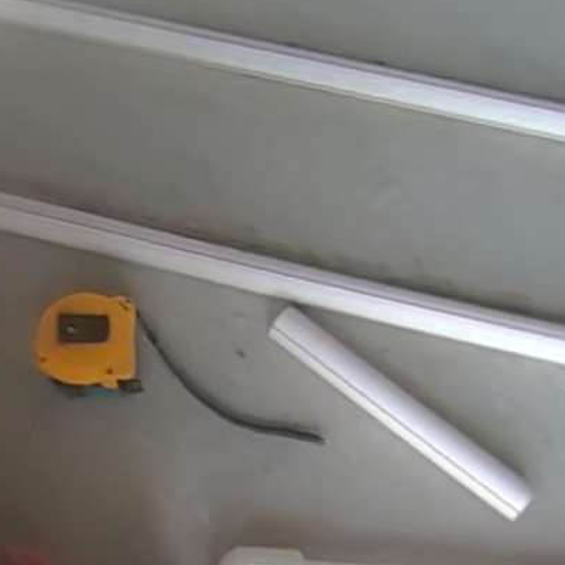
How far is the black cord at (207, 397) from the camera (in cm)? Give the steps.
Endpoints: (137, 319), (323, 444)
Real size ≈ 14.8 cm
Size in the image = √((323 − 137)² + (444 − 319)²) = 224 px
Focal length ≈ 840 px
Distance = focal length × real size ÷ size in the image = 840 × 14.8 ÷ 224 = 55.5 cm
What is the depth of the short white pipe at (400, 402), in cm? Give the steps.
Endpoints: (275, 319), (527, 508)
Real size ≈ 20.4 cm
Size in the image = √((527 − 275)² + (508 − 319)²) = 315 px
Distance = focal length × real size ÷ size in the image = 840 × 20.4 ÷ 315 = 54.4 cm
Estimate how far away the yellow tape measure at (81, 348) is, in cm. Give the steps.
Endpoints: (33, 341), (136, 341)
Real size ≈ 6.7 cm
Size in the image = 136 − 33 = 103 px
Distance = focal length × real size ÷ size in the image = 840 × 6.7 ÷ 103 = 54.6 cm
